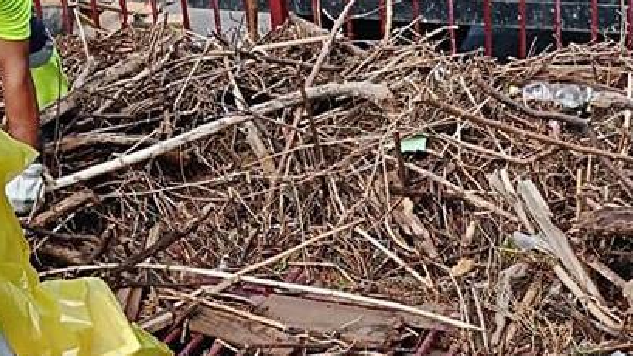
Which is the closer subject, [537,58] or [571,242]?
[571,242]

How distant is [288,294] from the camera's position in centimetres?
350

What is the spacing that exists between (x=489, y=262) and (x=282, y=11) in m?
1.88

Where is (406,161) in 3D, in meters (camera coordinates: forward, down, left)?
(3.73, -0.05, -0.29)

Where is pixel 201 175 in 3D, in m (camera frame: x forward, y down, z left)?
(4.04, -0.01, 0.40)

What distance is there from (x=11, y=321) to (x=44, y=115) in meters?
1.22

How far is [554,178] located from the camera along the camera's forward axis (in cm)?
362

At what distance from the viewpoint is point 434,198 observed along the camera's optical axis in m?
3.67

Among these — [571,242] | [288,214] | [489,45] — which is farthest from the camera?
[489,45]

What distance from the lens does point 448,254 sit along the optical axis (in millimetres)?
3506

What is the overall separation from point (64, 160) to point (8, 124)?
2.44ft

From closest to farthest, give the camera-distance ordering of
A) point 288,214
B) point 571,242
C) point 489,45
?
point 571,242
point 288,214
point 489,45

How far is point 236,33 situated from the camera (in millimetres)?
4812

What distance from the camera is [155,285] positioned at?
11.5ft

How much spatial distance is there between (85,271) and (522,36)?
1.91 meters

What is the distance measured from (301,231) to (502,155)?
2.24 ft

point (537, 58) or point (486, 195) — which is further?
point (537, 58)

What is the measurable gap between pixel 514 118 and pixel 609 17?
2.97 ft

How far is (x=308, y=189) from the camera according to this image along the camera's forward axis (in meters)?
3.85

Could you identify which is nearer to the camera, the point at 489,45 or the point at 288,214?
the point at 288,214

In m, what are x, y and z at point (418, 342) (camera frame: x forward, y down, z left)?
(3.21, 0.45, -0.28)

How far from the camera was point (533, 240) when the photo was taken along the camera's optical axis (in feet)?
10.7

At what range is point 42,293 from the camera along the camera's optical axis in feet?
9.78
